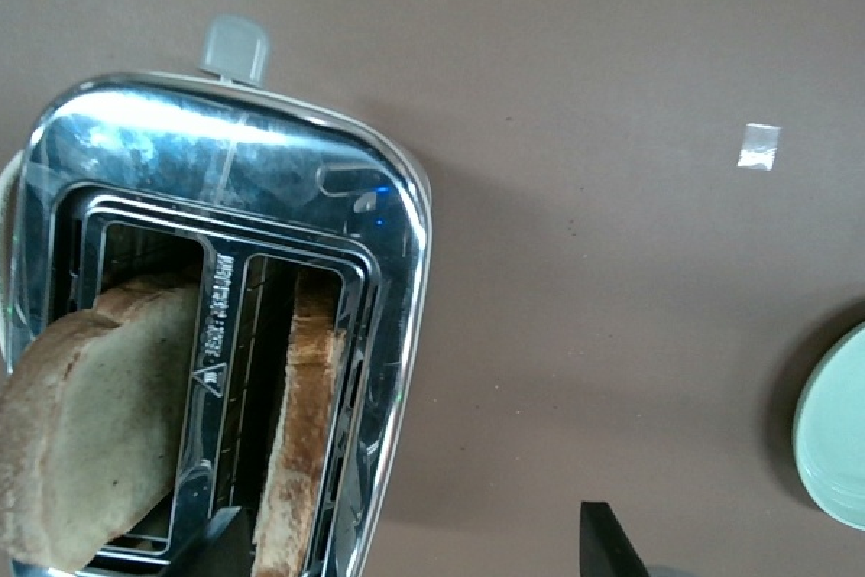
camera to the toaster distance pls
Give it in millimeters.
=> Its depth is about 194 mm.
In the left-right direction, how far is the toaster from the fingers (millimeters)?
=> About 96 mm to the left, I think.
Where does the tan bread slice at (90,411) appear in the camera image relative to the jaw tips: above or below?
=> In the camera image, the tan bread slice at (90,411) is above the jaw tips.
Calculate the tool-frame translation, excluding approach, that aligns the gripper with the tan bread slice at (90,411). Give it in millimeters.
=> Shift 115 mm to the left and 23 mm up.
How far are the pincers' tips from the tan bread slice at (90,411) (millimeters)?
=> I estimate 121 mm.
